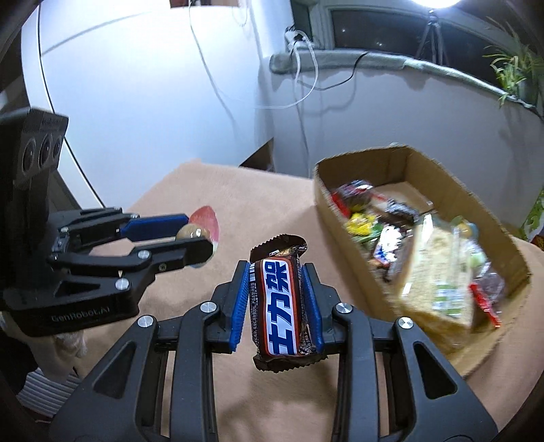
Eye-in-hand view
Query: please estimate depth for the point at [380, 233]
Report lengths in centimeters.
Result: Roughly 19.7 centimeters
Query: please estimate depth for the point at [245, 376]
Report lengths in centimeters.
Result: Roughly 13.9 centimeters
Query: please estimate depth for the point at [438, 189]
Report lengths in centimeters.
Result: Roughly 21.3 centimeters
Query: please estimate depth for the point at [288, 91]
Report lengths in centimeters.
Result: Roughly 61.4 centimeters
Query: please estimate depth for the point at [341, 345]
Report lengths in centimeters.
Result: Roughly 6.4 centimeters
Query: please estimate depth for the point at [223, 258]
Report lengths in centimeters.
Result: Roughly 23.8 centimeters
